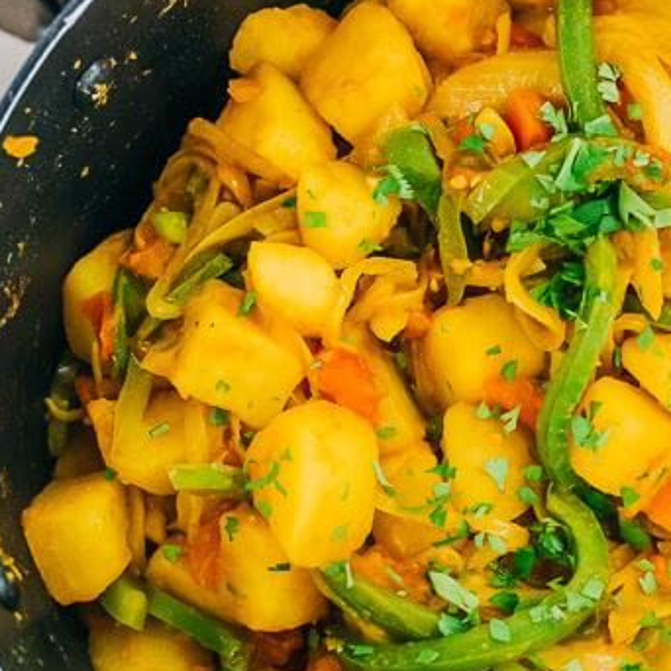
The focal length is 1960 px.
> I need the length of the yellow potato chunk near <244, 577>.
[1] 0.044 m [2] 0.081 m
1
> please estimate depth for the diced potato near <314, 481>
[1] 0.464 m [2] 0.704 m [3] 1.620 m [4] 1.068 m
1
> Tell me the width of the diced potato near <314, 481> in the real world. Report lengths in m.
0.029 m
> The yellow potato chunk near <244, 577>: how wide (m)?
0.027 m
